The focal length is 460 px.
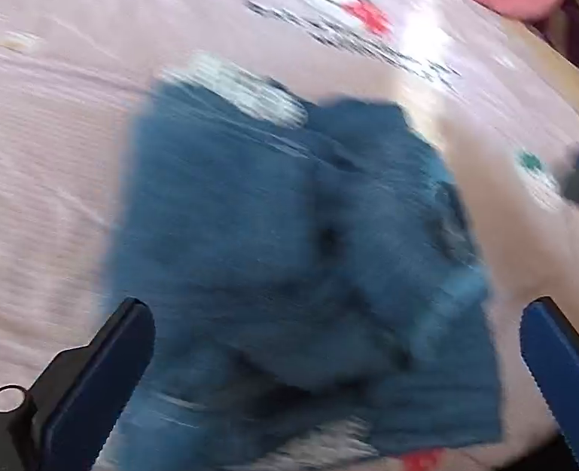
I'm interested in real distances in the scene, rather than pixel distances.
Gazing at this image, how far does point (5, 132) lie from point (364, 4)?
1.429ft

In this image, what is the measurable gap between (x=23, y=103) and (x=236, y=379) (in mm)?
193

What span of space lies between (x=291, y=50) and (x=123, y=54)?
14.7cm

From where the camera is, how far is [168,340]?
14.5 cm

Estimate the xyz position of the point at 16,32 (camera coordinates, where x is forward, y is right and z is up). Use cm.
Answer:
(25.2, -18.8, 12.8)

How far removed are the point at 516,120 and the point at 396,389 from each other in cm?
39.7

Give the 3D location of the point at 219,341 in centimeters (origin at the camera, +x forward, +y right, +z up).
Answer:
(14.6, -2.3, -3.4)

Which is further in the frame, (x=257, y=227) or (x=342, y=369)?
(x=257, y=227)

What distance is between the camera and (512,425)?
0.238 meters

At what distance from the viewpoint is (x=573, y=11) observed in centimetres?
99.0

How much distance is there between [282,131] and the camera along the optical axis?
218 mm

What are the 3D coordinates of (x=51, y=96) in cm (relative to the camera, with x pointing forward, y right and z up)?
(23.3, -13.9, 7.5)

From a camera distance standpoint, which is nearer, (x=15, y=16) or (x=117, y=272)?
(x=117, y=272)

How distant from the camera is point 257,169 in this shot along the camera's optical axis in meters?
0.201

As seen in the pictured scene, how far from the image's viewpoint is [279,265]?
6.62 inches

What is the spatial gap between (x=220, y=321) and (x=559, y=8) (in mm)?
1311

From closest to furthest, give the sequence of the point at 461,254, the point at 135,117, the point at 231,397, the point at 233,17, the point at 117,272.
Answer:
the point at 231,397 < the point at 117,272 < the point at 461,254 < the point at 135,117 < the point at 233,17

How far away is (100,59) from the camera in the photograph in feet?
0.896

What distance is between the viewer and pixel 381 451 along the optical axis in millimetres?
179

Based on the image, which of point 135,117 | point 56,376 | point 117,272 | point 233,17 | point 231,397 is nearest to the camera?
point 56,376

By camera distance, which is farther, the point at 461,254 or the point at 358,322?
the point at 461,254

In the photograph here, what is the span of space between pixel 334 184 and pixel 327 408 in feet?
0.319

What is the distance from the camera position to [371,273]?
0.577 ft
